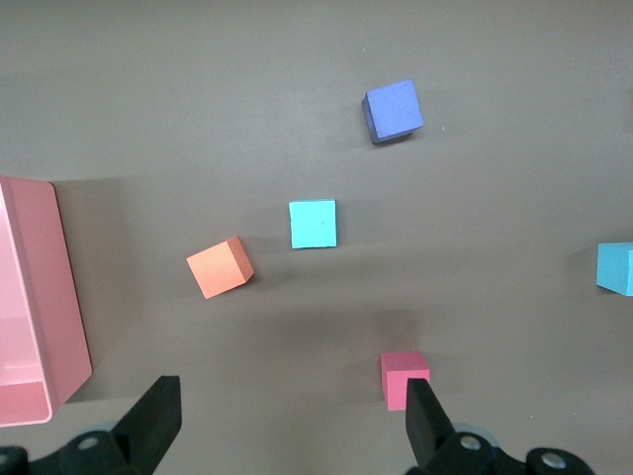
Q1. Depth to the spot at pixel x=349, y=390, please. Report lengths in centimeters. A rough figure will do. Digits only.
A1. 59

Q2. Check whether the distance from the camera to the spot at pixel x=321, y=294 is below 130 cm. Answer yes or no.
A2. Yes

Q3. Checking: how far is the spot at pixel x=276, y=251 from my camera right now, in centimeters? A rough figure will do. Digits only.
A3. 56

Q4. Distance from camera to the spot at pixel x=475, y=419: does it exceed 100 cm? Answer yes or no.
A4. No

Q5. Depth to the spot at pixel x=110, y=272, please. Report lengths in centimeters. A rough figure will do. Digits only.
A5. 56

